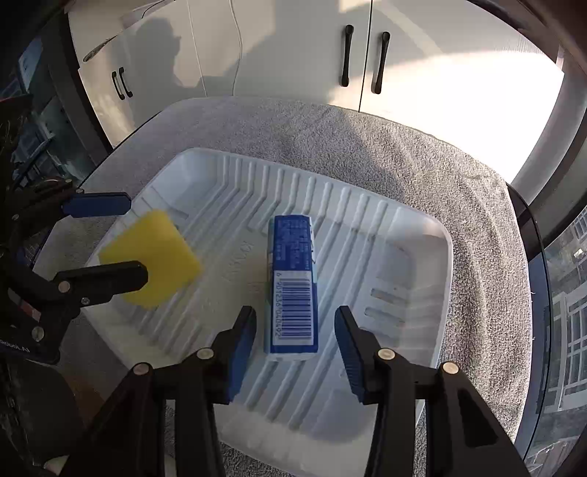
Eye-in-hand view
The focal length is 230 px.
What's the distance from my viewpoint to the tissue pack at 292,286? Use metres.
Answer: 0.105 metres
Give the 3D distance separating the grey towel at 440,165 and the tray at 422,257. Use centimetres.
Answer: 17.3 centimetres
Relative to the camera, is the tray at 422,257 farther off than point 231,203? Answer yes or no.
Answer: no
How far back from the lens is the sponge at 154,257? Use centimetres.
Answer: 11.9 centimetres
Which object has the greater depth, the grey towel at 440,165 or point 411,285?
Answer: the grey towel at 440,165
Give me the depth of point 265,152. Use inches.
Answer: 9.5 inches
